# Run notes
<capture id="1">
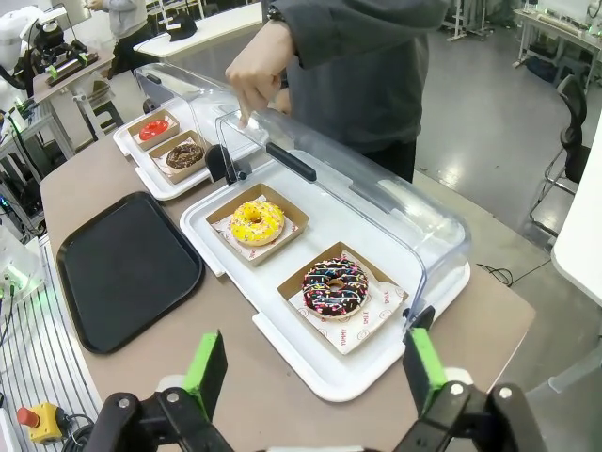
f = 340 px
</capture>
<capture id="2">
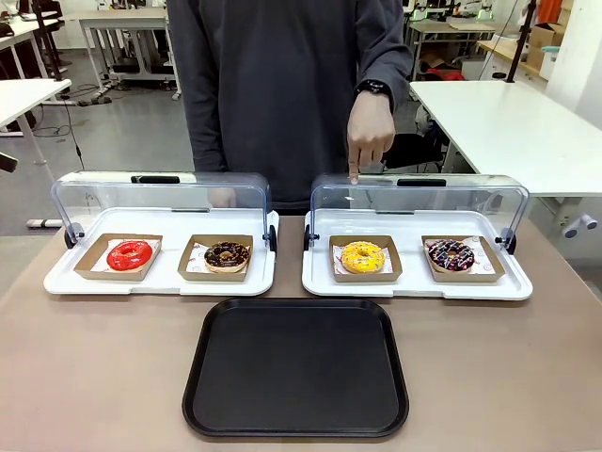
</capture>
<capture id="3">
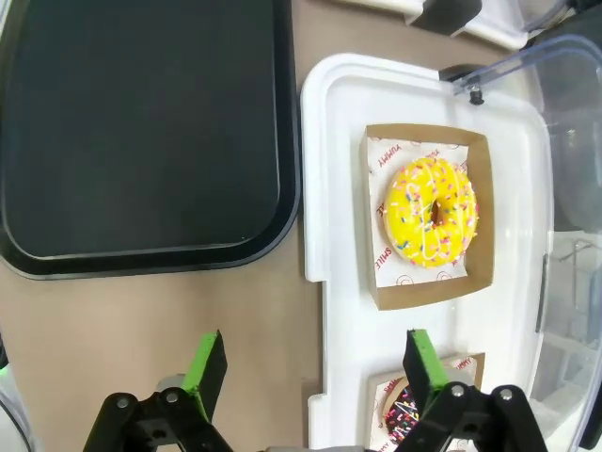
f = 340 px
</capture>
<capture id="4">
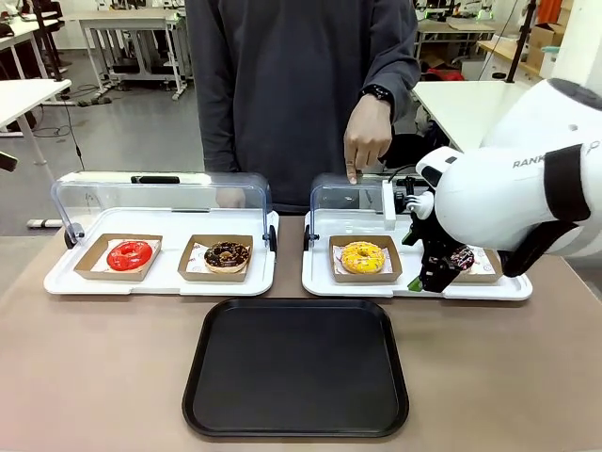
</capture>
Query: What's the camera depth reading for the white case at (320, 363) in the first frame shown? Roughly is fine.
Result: Looks like 423 mm.
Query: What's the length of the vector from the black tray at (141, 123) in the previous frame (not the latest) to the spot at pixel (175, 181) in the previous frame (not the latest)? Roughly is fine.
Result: Around 55 mm, point to point.
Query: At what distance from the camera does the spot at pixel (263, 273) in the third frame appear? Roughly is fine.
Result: The spot at pixel (263, 273) in the third frame sits about 262 mm away.
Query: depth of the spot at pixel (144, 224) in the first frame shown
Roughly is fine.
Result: 652 mm or so.
